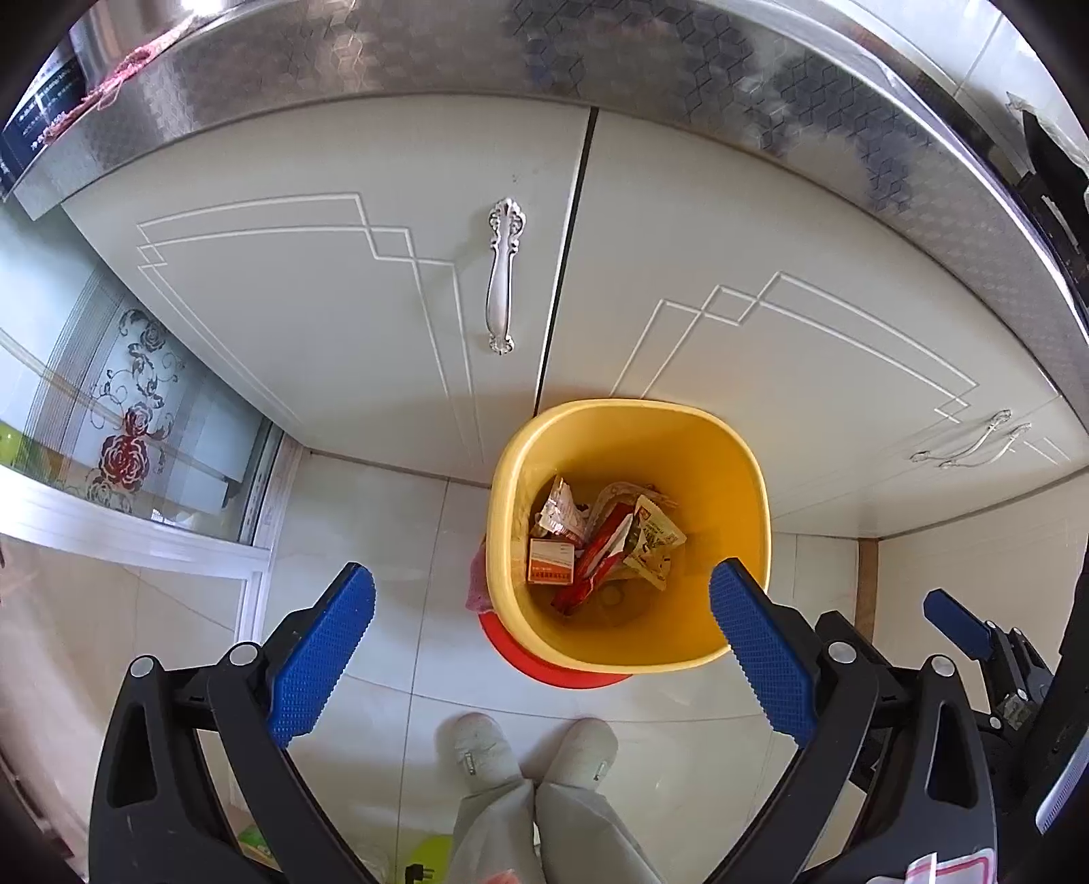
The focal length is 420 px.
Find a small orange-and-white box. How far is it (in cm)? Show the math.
Location: (550, 557)
Opposite edges: (550, 583), (552, 540)
Size in pixels = sqrt((552 - 550)^2 + (583 - 540)^2) = 43 px
Real size: about 5.0 cm
Distance from the camera = focal length * real size / size in pixels = 420 * 5.0 / 43 = 48.8 cm
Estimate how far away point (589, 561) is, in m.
0.46
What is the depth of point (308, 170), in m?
0.15
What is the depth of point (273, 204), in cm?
17.0
